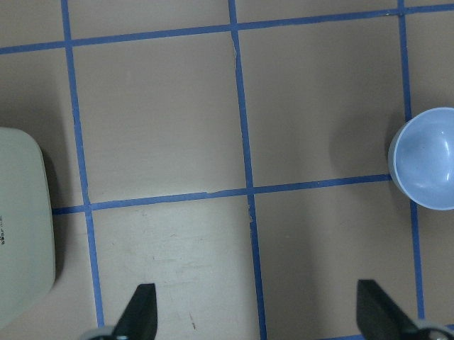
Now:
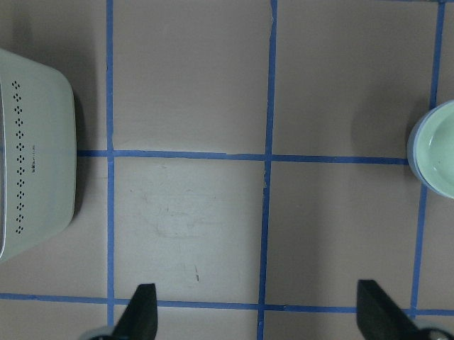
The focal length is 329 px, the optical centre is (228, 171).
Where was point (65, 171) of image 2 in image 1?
[40, 234]
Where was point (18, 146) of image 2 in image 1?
out of view
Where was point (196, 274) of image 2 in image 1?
[192, 322]
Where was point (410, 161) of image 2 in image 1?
[392, 176]
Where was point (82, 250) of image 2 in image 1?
[69, 312]
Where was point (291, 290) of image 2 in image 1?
[293, 325]
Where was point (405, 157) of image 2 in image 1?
[388, 173]
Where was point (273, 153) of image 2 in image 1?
[255, 185]
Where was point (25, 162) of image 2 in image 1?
out of view
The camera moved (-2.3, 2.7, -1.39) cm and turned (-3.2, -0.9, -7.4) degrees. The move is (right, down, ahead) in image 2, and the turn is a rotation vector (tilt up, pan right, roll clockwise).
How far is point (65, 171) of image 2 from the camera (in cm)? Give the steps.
In image 1: (40, 234)
Lens distortion: small
Without the rotation = (40, 234) rotated by (3.2, 0.9, 7.4) degrees = (43, 191)
Parallax in x = 43 - 65 = -22 px
Pixels from centre = 43 - 228 = -185 px
Depth = (focal length × move right - pixels from centre × move ahead) / parallax = (329 × (-2.3) - (-185) × (-1.39)) / (-22) = (-756.7 - 257.15) / (-22) = -1013.85 / (-22) = 46.1 cm
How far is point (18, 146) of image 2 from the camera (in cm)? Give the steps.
In image 1: out of view, so can't triangulate
Depth by eye ≈ 36.1 cm
